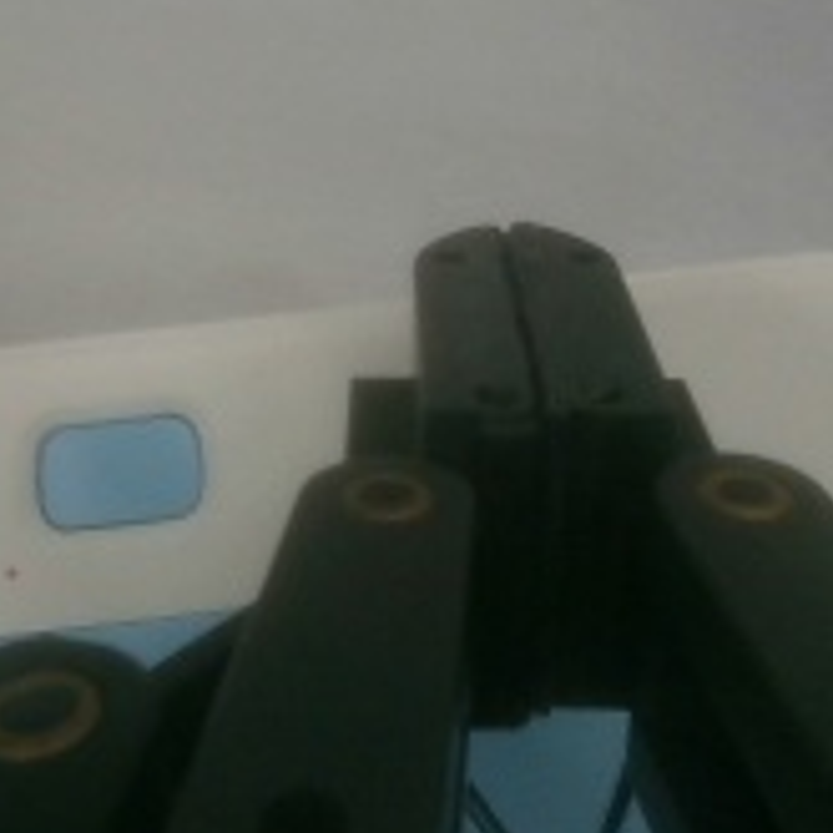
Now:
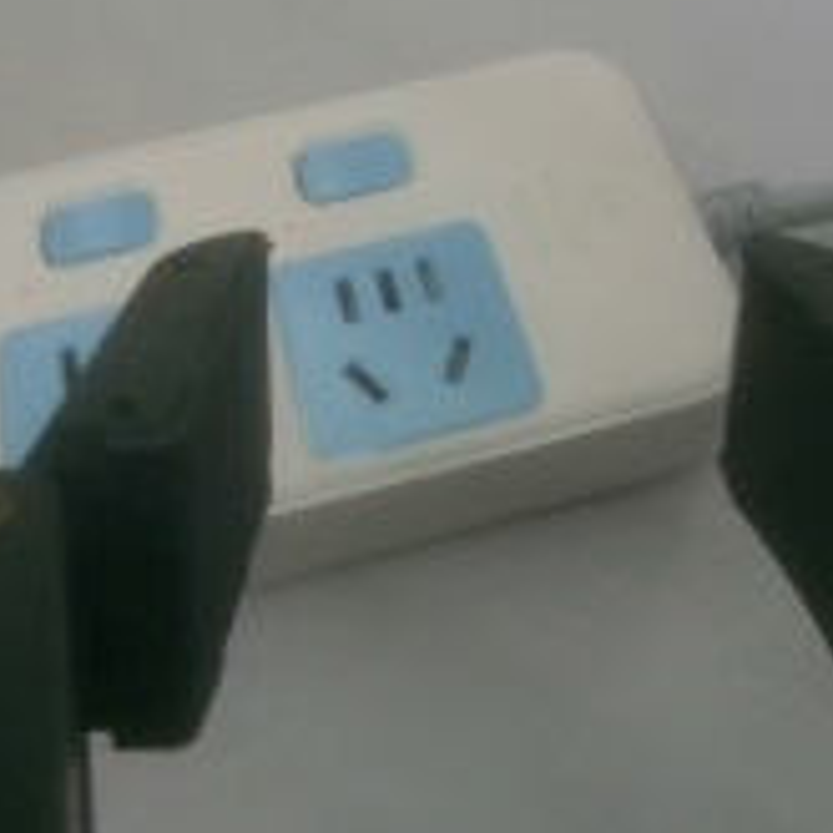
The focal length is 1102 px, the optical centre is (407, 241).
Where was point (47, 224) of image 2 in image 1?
[46, 451]
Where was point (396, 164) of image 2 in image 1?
hidden
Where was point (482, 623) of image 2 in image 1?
out of view
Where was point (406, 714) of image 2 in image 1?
out of view
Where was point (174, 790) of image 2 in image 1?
out of view
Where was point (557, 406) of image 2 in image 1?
out of view
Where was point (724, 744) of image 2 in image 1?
out of view
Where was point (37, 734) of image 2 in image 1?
on the gripper
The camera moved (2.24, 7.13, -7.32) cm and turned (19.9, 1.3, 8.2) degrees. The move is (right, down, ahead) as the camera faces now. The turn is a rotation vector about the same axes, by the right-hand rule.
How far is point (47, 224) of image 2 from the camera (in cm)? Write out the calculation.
Match in image 1: (46, 451)
Lens distortion: small
With the camera's turn undone = (46, 451) rotated by (-19.9, -1.3, -8.2) degrees = (30, 961)
Disparity in y = 961 - 224 = 737 px
Pixels from centre = 961 - 241 = 720 px
Depth = (focal length · move down - pixels from centre · move ahead) / disparity = (1102 · 7.13 - 720 · (-7.32)) / 737 = (7857.26 - (-5270.4)) / 737 = 13127.66 / 737 = 17.8 cm
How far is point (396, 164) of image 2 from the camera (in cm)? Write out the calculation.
Match in image 1: hidden, so can't triangulate
Estimated depth ≈ 18.1 cm
